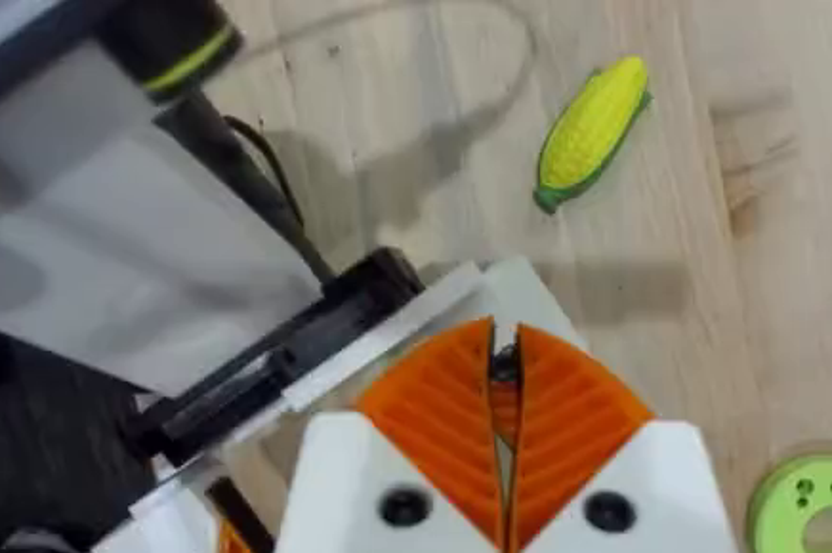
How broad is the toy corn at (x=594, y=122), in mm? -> about 36 millimeters
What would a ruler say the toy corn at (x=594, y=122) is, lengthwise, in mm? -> about 93 millimeters
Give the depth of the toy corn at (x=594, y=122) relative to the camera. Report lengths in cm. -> about 36.2 centimeters
